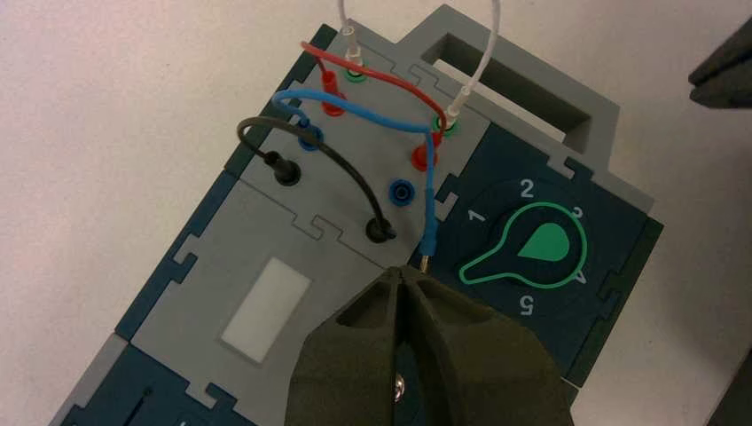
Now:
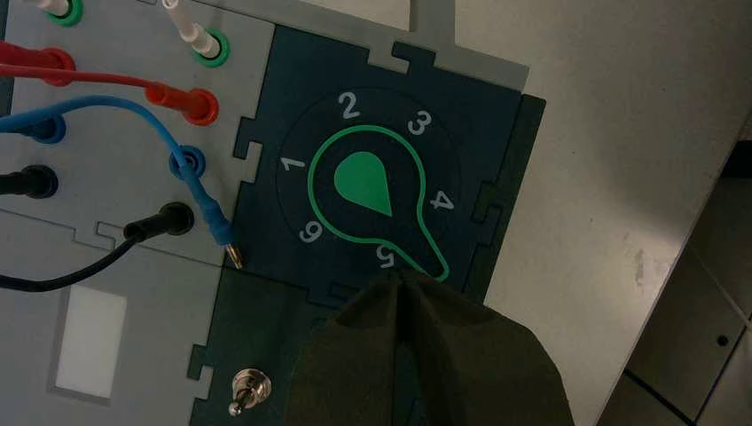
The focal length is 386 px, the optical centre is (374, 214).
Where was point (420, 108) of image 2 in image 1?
[576, 205]
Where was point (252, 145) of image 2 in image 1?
[451, 194]
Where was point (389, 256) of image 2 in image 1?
[529, 307]
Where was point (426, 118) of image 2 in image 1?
[578, 213]
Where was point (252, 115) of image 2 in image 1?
[457, 175]
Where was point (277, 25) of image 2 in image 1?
[492, 123]
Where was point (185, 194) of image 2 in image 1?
[390, 215]
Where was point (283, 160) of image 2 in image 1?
[470, 211]
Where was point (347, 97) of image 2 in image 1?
[527, 182]
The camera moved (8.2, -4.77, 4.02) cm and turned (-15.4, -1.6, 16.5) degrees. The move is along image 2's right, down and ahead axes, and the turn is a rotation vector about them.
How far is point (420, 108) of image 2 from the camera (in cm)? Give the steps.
Same point in image 1: (576, 205)
Lens distortion: small
Without the rotation = (576, 205) rotated by (15.4, 1.6, -16.5) degrees = (576, 33)
Parallax in x = 576 − 420 = 156 px
Pixels from centre = 576 − 374 = 202 px
Depth = (focal length × move right − pixels from centre × move ahead) ÷ parallax = (386 × 8.2 − 202 × 4.02) ÷ 156 = (3165.2 − 812.04) ÷ 156 = 2353.16 ÷ 156 = 15.1 cm
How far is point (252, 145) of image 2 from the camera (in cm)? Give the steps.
Same point in image 1: (451, 194)
Lens distortion: small
Without the rotation = (451, 194) rotated by (15.4, 1.6, -16.5) degrees = (442, 62)
Parallax in x = 442 − 252 = 190 px
Pixels from centre = 442 − 374 = 68 px
Depth = (focal length × move right − pixels from centre × move ahead) ÷ parallax = (386 × 8.2 − 68 × 4.02) ÷ 190 = (3165.2 − 273.36) ÷ 190 = 2891.84 ÷ 190 = 15.2 cm
